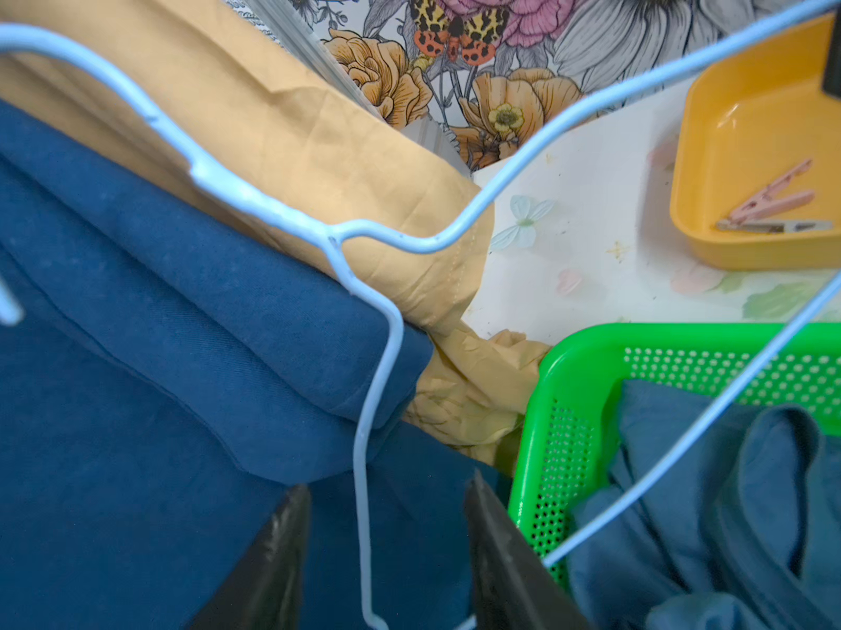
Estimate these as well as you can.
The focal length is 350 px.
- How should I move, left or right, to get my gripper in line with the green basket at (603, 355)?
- Right, no doubt.
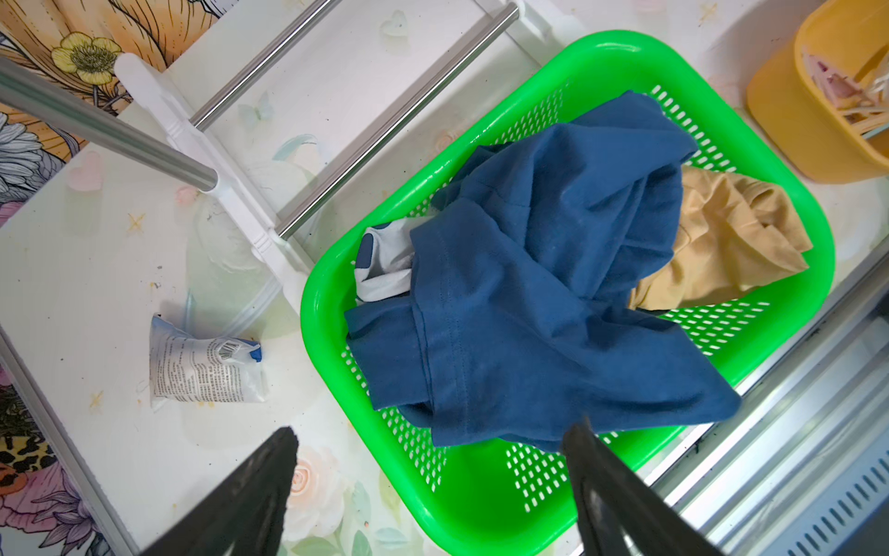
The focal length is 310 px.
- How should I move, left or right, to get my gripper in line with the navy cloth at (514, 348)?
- Right, no doubt.
